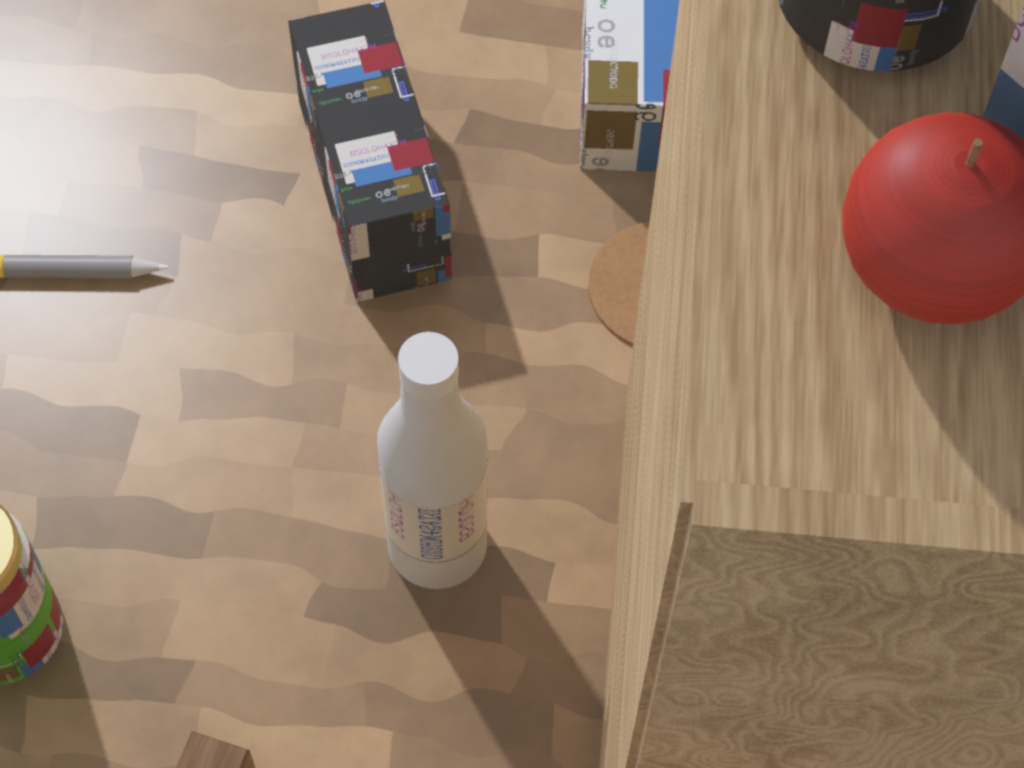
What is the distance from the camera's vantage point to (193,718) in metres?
1.163

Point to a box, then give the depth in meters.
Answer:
(372, 151), 1.243 meters

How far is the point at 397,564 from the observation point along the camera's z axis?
3.930ft

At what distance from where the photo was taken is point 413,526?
112.8cm

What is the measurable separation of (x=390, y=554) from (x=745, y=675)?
0.559 meters

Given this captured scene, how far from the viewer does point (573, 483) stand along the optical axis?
1237mm

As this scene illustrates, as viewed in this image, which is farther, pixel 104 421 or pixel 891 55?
pixel 104 421

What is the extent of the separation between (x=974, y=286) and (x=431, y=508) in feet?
1.896

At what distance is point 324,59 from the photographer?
1276 mm

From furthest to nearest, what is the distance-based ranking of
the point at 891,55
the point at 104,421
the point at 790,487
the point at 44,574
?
1. the point at 104,421
2. the point at 44,574
3. the point at 891,55
4. the point at 790,487

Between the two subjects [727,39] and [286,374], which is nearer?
[727,39]

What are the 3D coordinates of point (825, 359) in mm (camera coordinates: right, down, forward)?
(92, -7, 590)

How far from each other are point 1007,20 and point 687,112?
0.446ft

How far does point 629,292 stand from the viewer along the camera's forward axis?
4.255 feet

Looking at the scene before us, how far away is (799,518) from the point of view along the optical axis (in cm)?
56.5

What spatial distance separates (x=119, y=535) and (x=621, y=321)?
341 mm

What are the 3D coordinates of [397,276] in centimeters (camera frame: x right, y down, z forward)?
(-7.3, -6.8, 128.1)

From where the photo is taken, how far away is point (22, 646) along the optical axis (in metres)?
1.134
